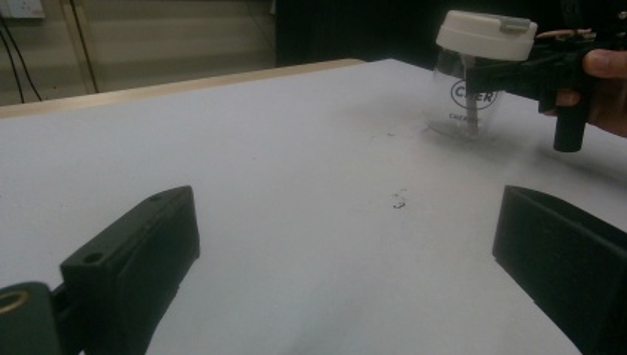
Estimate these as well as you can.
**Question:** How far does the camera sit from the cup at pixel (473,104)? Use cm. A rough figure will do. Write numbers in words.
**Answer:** Thirty-one centimetres.

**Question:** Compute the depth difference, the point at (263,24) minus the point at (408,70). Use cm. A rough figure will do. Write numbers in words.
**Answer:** One hundred twelve centimetres.

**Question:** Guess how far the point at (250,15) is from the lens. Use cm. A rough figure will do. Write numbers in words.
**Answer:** One hundred sixty-five centimetres.

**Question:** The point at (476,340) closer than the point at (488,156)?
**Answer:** Yes.

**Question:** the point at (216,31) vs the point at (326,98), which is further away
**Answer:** The point at (216,31).

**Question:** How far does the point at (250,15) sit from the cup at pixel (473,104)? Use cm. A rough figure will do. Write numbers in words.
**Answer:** One hundred sixty-one centimetres.

